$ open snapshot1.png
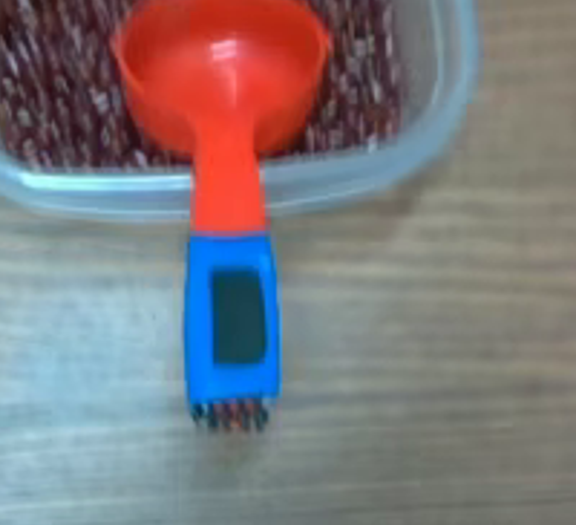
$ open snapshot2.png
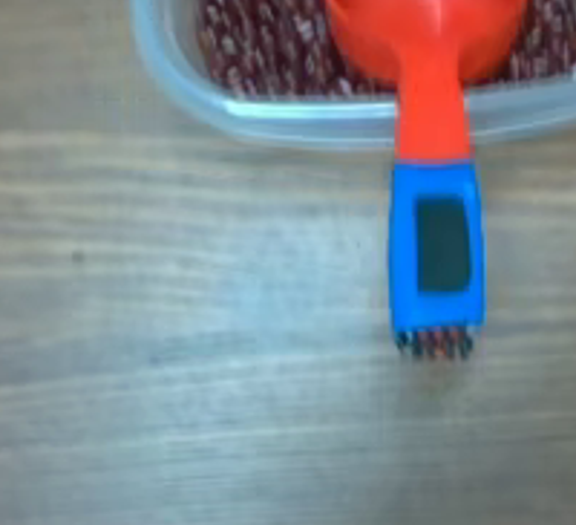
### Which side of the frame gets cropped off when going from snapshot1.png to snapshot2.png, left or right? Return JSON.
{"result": "right"}

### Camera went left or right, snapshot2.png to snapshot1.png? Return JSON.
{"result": "right"}

